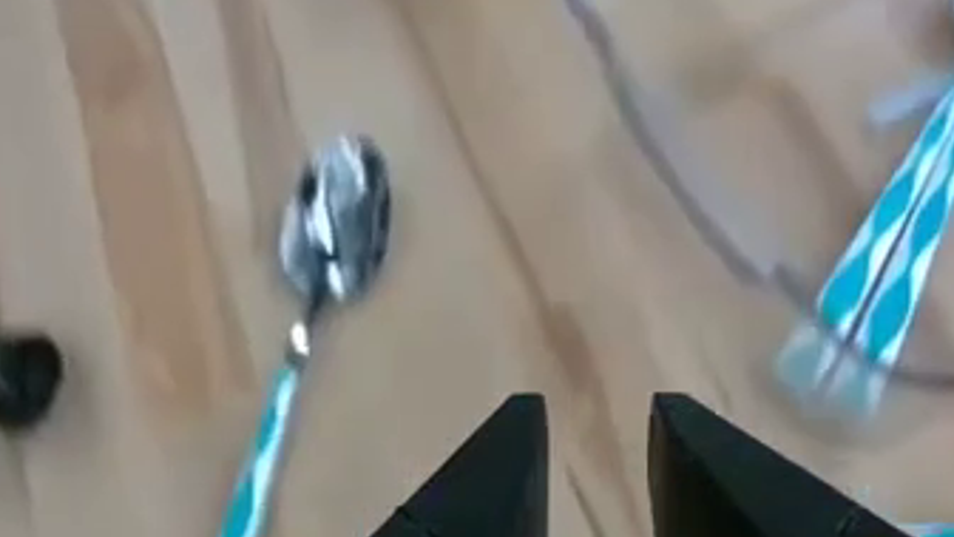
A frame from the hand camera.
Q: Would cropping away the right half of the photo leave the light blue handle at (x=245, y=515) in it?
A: yes
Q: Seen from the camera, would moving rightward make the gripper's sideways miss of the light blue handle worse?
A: yes
